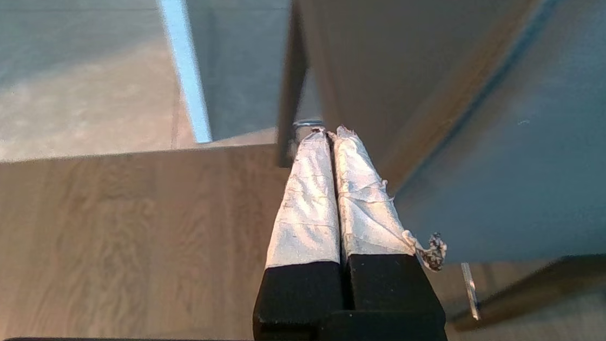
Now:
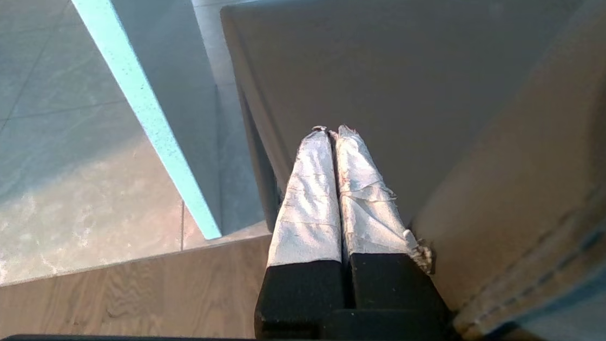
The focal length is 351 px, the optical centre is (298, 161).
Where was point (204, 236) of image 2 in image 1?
[195, 140]
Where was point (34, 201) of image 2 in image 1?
[27, 91]
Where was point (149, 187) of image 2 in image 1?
[143, 92]
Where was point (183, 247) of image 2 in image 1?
[175, 146]
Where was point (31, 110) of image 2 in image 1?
[17, 4]
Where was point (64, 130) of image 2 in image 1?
[55, 29]
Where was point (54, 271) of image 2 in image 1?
[51, 155]
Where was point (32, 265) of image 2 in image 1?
[29, 148]
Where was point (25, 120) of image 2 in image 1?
[12, 14]
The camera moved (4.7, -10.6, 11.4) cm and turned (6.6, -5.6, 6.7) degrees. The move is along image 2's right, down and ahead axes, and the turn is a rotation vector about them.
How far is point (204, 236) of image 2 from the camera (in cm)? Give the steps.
Same point in image 1: (195, 140)
Lens distortion: small
Without the rotation = (195, 140) rotated by (-6.6, 5.6, -6.7) degrees = (232, 190)
Shift in y = 190 - 236 = -46 px
Pixels from centre = 190 - 161 = 29 px
Depth = (focal length × move down - pixels from centre × move ahead) / shift = (351 × (-10.6) - 29 × 11.4) / (-46) = (-3720.6 - 330.6) / (-46) = -4051.2 / (-46) = 88.1 cm
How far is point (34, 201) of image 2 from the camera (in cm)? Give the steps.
Same point in image 1: (27, 91)
Lens distortion: small
Without the rotation = (27, 91) rotated by (-6.6, 5.6, -6.7) degrees = (77, 163)
Shift in x = 77 - 34 = 43 px
Pixels from centre = 77 - 298 = -221 px
Depth = (focal length × move right - pixels from centre × move ahead) / shift = (351 × 4.7 - (-221) × 11.4) / 43 = (1649.7 - (-2519.4)) / 43 = 4169.1 / 43 = 97.0 cm
